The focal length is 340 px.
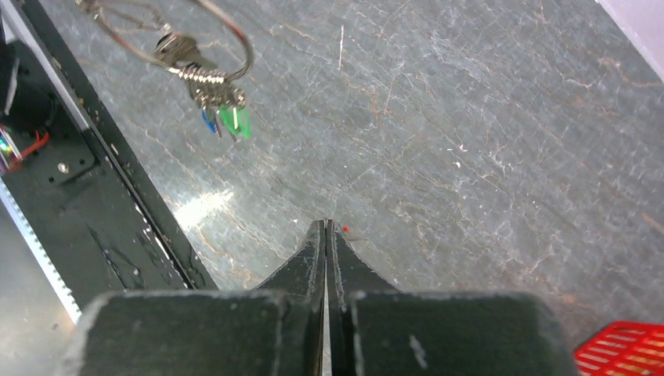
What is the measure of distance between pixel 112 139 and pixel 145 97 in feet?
0.228

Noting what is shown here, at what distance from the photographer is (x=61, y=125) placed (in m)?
0.416

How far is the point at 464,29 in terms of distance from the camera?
0.494 meters

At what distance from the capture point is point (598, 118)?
49.0 centimetres

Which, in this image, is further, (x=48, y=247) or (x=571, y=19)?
(x=571, y=19)

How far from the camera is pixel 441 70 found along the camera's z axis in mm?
481

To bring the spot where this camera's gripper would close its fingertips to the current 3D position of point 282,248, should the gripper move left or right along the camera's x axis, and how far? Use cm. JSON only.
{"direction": "left", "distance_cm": 5.9}

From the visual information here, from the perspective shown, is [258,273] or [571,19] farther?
[571,19]

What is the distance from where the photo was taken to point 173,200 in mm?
424

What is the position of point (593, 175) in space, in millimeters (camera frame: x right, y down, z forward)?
(375, -18, 475)

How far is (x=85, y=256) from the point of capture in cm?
40.0

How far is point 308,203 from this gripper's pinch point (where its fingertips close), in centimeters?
28.9

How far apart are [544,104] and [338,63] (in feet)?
1.000

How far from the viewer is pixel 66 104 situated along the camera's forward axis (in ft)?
1.412

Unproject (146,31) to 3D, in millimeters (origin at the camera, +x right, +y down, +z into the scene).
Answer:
(-250, -214, 455)

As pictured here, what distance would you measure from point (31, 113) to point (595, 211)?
0.730 meters

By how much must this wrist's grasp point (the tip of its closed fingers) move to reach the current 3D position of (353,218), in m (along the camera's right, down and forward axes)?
(0.032, 0.022, 0.289)

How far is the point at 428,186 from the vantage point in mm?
453

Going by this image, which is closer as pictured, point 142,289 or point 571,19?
point 142,289

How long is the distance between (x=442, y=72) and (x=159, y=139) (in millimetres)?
398

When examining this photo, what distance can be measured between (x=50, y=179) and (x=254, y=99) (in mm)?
268

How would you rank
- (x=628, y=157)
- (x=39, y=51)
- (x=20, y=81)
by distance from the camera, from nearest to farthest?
(x=20, y=81)
(x=39, y=51)
(x=628, y=157)

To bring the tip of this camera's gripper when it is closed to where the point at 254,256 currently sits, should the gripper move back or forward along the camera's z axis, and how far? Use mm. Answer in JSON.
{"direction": "forward", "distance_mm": 272}

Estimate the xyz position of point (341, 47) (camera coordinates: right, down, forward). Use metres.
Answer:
(0.016, -0.199, 0.474)

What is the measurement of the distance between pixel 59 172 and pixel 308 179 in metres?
0.304

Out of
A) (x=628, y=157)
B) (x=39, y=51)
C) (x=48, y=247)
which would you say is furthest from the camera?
(x=628, y=157)

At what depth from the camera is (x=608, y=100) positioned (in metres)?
0.496
